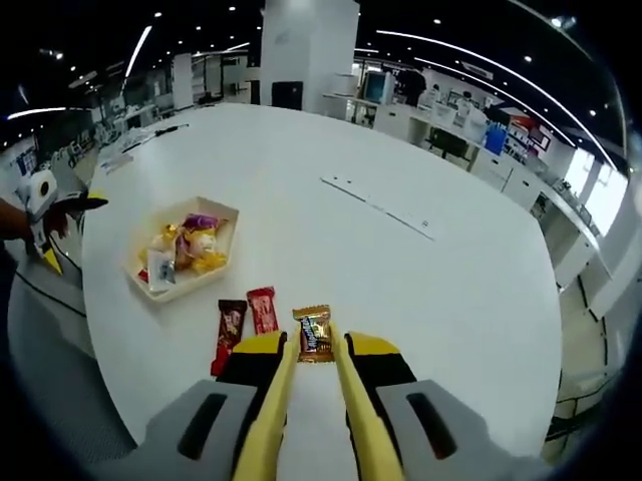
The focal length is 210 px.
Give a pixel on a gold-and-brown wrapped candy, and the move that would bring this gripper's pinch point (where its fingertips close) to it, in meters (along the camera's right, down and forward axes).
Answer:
(313, 333), offset (-0.015, 0.004, 0.000)

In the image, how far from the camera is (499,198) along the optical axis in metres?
0.593

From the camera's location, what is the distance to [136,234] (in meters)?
0.274

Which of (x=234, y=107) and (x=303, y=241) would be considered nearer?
(x=303, y=241)

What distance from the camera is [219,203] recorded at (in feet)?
1.118

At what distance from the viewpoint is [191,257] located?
0.266 metres

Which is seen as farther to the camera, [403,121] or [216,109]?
[403,121]

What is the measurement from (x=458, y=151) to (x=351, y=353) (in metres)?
3.386

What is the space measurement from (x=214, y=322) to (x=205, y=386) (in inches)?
8.07

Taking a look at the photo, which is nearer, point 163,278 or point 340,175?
point 163,278

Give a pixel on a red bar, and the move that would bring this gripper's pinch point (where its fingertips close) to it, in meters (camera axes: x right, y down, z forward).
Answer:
(263, 311), offset (-0.077, 0.027, 0.109)

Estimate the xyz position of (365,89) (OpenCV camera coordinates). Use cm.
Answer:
(55.7, -180.5, 200.2)

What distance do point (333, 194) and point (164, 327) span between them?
40.0 centimetres

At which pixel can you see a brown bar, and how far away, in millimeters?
(230,335), 210 millimeters

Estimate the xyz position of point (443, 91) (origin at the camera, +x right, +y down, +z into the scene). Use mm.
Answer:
(3774, -4526, 4347)

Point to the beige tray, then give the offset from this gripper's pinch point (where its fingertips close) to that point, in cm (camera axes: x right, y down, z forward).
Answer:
(230, 214), offset (-16.1, -10.1, 20.9)

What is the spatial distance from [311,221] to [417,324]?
0.804 ft

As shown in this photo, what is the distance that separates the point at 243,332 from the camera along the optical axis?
0.738 ft

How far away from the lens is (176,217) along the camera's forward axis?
339mm

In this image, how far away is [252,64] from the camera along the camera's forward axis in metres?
2.522

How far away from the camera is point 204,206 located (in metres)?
0.354
